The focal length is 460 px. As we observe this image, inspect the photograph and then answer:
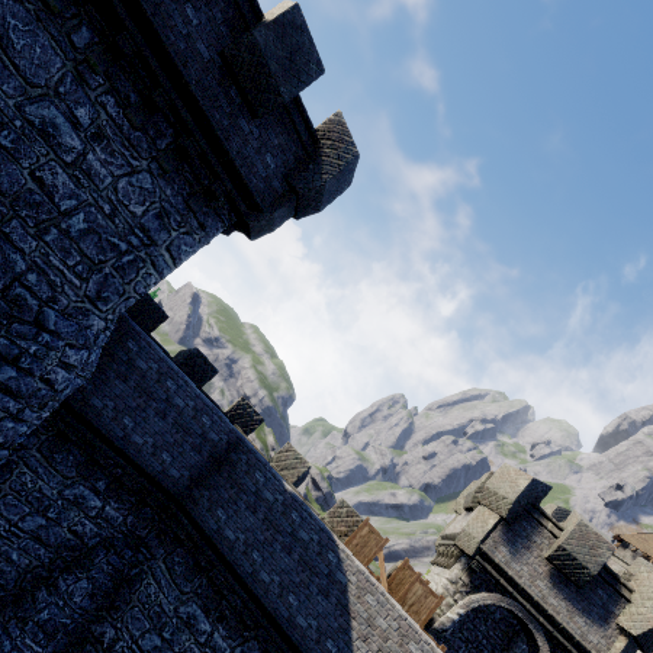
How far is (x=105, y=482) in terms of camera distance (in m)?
12.9

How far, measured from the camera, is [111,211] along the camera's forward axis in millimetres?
9427

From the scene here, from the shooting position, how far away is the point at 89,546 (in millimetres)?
12910

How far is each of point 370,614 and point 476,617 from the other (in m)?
9.87

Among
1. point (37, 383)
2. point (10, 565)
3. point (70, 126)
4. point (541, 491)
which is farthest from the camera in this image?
point (541, 491)

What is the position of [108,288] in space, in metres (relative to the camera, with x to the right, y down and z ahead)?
(-4.68, -0.80, 9.85)

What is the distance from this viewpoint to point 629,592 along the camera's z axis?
15.4m

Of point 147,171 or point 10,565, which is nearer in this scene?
point 147,171

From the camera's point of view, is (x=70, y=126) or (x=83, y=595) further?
(x=83, y=595)

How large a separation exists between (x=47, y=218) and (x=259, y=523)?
9440mm

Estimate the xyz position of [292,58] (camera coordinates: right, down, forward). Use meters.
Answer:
(-0.70, -5.37, 9.62)

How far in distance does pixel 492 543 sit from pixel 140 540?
1185 cm

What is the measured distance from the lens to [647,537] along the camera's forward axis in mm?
40236

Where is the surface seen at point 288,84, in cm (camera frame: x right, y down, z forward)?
(-80, -491, 973)

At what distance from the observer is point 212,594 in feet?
41.9

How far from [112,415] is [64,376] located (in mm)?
3018

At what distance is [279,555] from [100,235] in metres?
9.45

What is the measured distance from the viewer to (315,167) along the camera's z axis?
1103cm

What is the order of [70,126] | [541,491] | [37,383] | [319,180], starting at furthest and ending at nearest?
[541,491], [319,180], [37,383], [70,126]

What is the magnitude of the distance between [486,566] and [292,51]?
1655 cm

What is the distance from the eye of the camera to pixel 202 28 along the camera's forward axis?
8952 mm

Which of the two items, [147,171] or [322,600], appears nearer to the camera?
[147,171]

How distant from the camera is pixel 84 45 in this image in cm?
837
